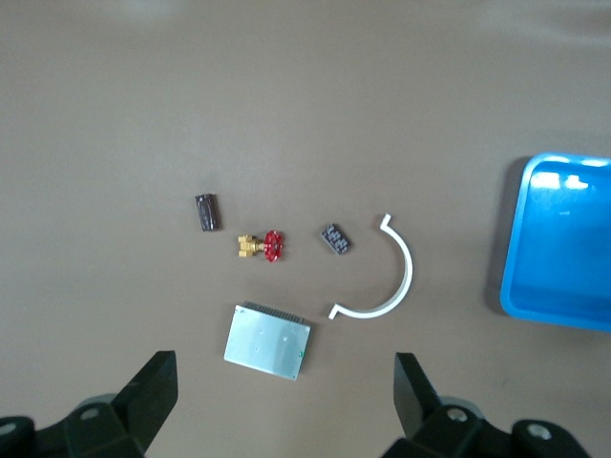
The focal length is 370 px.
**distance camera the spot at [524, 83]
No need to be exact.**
0.58 meters

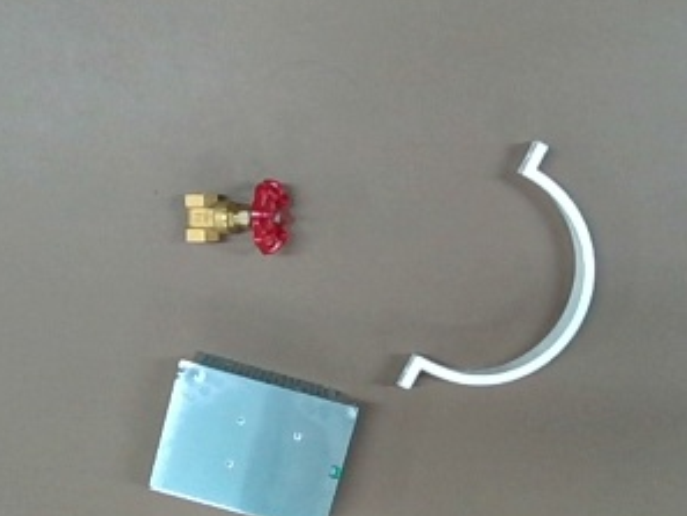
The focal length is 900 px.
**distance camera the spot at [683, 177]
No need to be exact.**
0.65 meters

